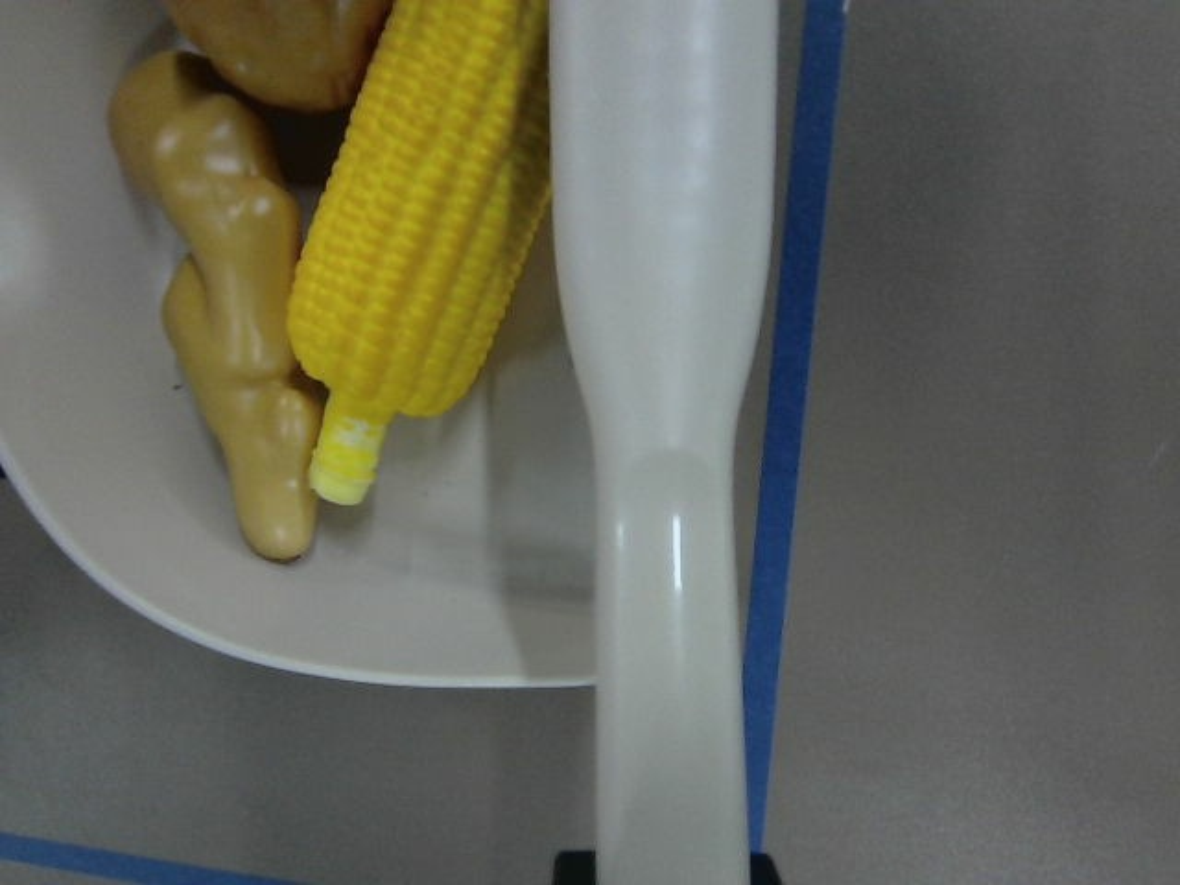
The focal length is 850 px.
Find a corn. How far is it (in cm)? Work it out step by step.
Pixel: (436, 194)
Edges: (319, 206), (516, 279)
Size in the image = sqrt((516 - 319)^2 + (279 - 206)^2) = 210 px
Real size ≈ 4.8 cm
Depth = focal length * real size / size in the image = 850 * 4.8 / 210 = 19.4 cm
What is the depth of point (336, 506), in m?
0.244
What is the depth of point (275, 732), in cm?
26.9
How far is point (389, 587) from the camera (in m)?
0.242
